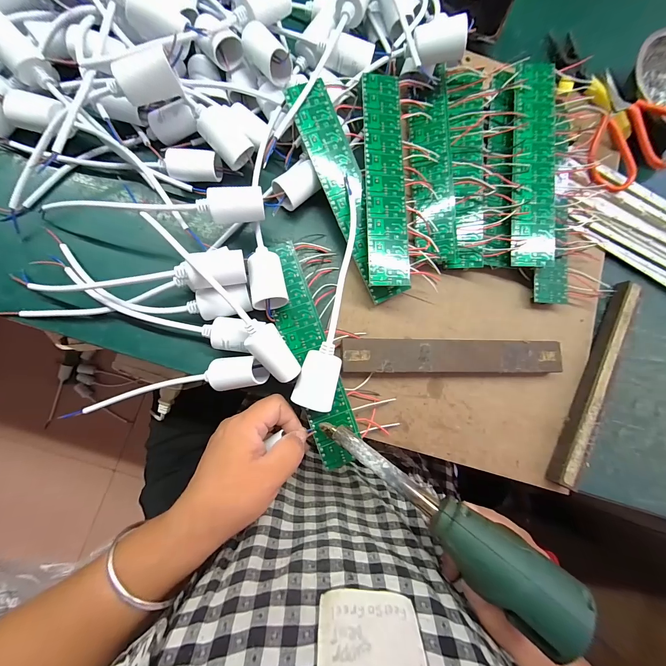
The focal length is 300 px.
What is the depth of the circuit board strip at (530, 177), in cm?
29.4
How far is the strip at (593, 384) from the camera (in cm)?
29.4
